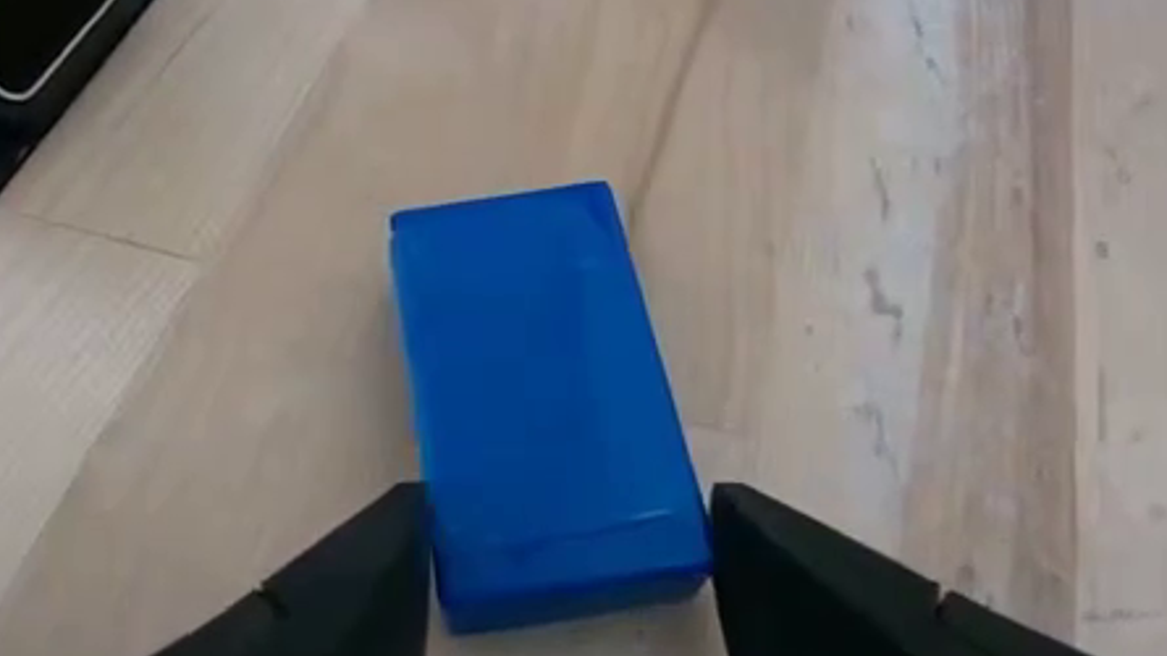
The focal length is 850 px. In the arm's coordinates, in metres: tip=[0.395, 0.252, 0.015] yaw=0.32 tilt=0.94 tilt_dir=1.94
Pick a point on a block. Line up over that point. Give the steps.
Block: pixel (549, 394)
Spot straight below the gripper: (570, 517)
Gap right in the picture: about -0.001 m
Gap up in the picture: about 0.012 m
Picture right, in the arm's axes = (cos(yaw), sin(yaw)) = (cos(0.32), sin(0.32)) = (0.949, 0.315)
Picture up, in the arm's axes = (-sin(yaw), cos(yaw)) = (-0.315, 0.949)
Move = gap right * picture right + gap up * picture up = -0.001 * (0.949, 0.315) + 0.012 * (-0.315, 0.949) = (-0.005, 0.011) m
New position = tip + move = (0.395, 0.252) + (-0.005, 0.011) = (0.390, 0.263) m
Distance to move = sqrt((-0.005)^2 + 0.011^2) = 0.012 m
Lined up already (within 0.02 m)? 0.012 < 0.02, so yes
